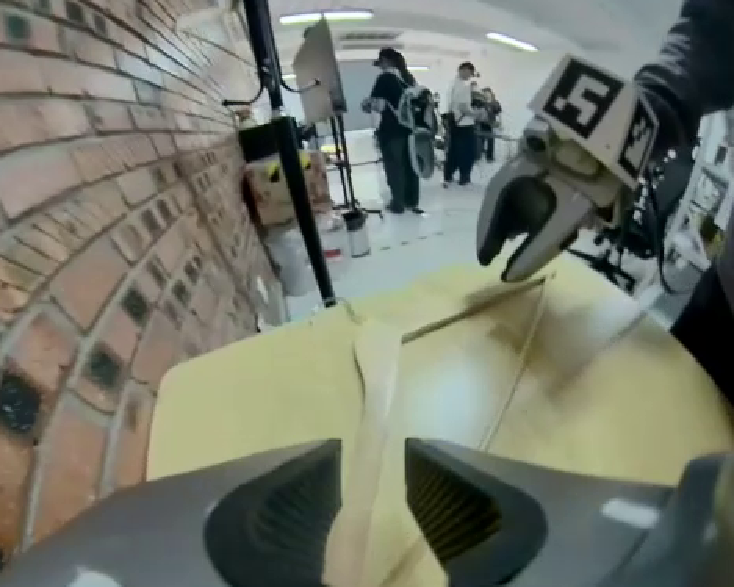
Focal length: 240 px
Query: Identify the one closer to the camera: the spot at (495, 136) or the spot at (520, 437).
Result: the spot at (520, 437)
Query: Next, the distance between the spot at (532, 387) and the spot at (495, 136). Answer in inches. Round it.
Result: 141 in
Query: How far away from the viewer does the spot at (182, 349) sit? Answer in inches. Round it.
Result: 11 in
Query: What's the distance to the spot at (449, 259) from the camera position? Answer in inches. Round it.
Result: 63 in
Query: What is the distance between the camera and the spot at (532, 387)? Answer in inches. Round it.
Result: 6 in
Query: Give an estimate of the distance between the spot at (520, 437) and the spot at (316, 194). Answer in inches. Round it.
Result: 50 in
